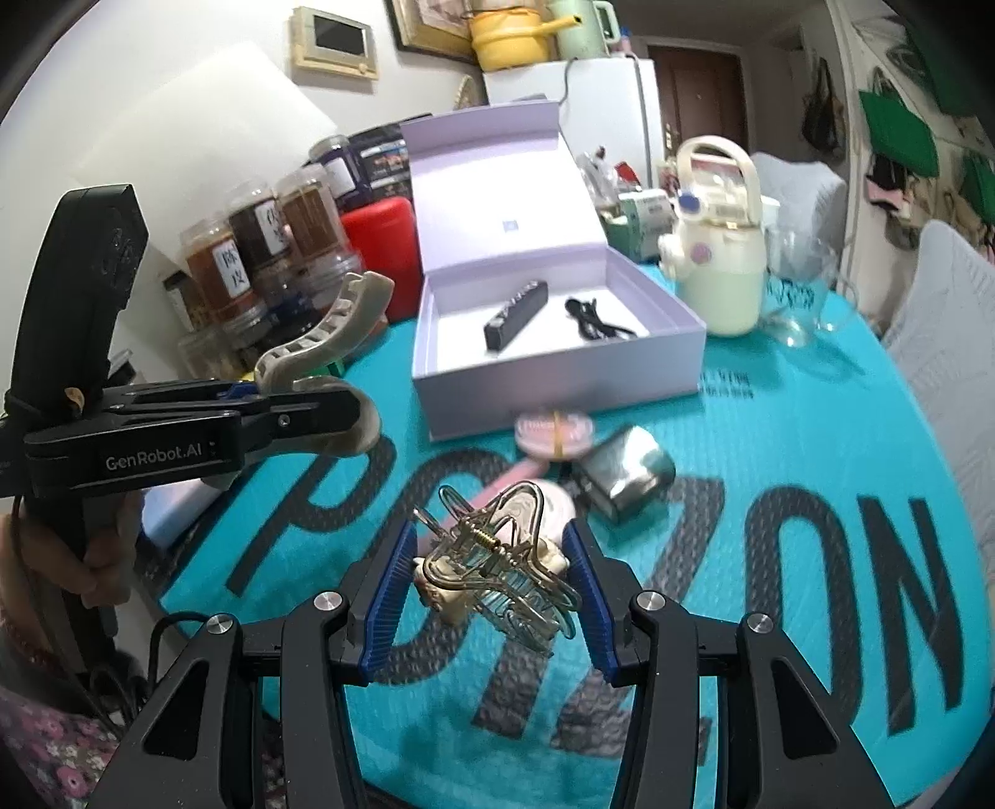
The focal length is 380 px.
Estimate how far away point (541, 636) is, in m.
0.096
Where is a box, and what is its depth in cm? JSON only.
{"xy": [502, 203], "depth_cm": 42.0}
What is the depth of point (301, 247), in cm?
35.2
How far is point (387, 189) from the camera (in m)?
0.458
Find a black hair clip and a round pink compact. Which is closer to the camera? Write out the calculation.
Black hair clip: pixel (592, 327), depth ≈ 35.0 cm
Round pink compact: pixel (554, 436), depth ≈ 24.4 cm
Depths: 24.4 < 35.0
Closer: round pink compact
